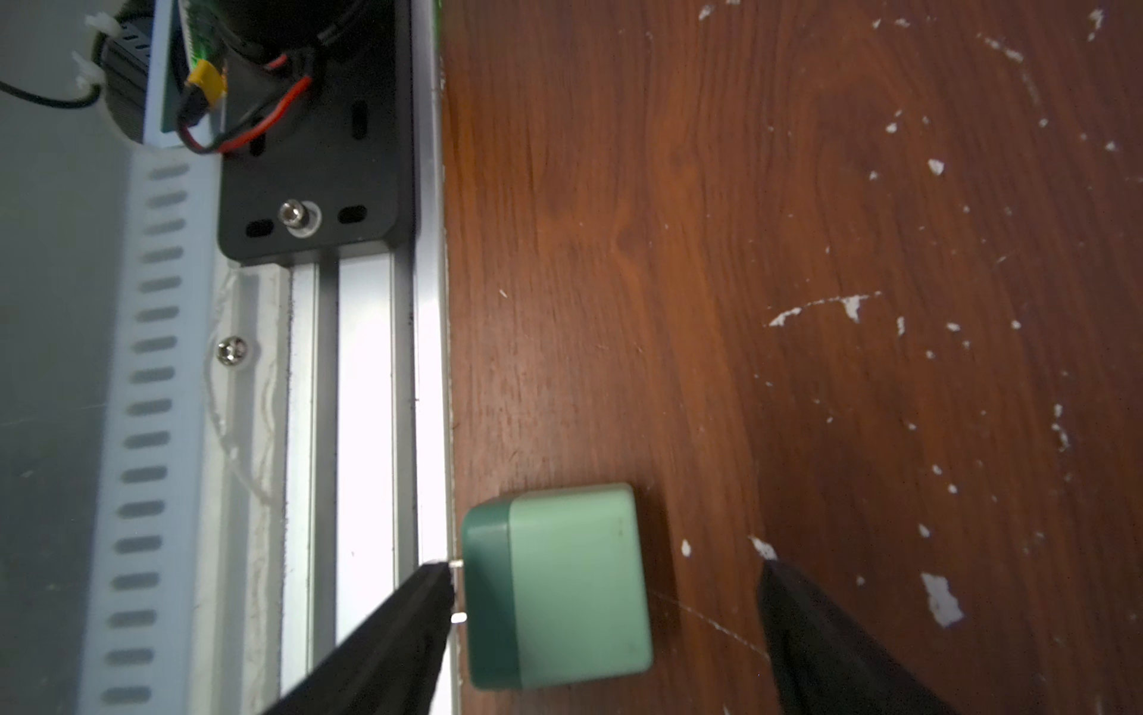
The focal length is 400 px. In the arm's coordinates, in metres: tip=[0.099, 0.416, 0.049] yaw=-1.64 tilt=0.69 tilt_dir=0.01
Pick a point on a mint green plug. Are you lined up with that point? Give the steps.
Mint green plug: pixel (570, 587)
Spot straight below the gripper: (604, 587)
Gap right in the image ≈ -0.008 m
Gap up in the image ≈ -0.001 m
Image right, in the arm's axes = (cos(yaw), sin(yaw)) = (cos(-1.64), sin(-1.64)) = (-0.069, -0.998)
Image up, in the arm's axes = (-sin(yaw), cos(yaw)) = (0.998, -0.069)
Move = gap right × image right + gap up × image up = -0.008 × (-0.069, -0.998) + (-0.001) × (0.998, -0.069) = (0.000, 0.008) m
Goal = tip + move = (0.099, 0.416) + (0.000, 0.008) = (0.099, 0.424) m
Distance to move = √(0.000² + 0.008²) = 0.008 m
Lined up (within 0.02 m)? 0.008 < 0.02, so yes
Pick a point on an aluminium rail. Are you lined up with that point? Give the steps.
Aluminium rail: pixel (365, 370)
Spot straight below the gripper: (604, 587)
Gap right in the image ≈ -0.086 m
Gap up in the image ≈ 0.055 m
Image right, in the arm's axes = (cos(yaw), sin(yaw)) = (cos(-1.64), sin(-1.64)) = (-0.069, -0.998)
Image up, in the arm's axes = (-sin(yaw), cos(yaw)) = (0.998, -0.069)
Move = gap right × image right + gap up × image up = -0.086 × (-0.069, -0.998) + 0.055 × (0.998, -0.069) = (0.061, 0.082) m
Goal = tip + move = (0.099, 0.416) + (0.061, 0.082) = (0.160, 0.498) m
Distance to move = √(0.061² + 0.082²) = 0.102 m
Lined up (within 0.02 m)? 0.102 ≥ 0.02, so no
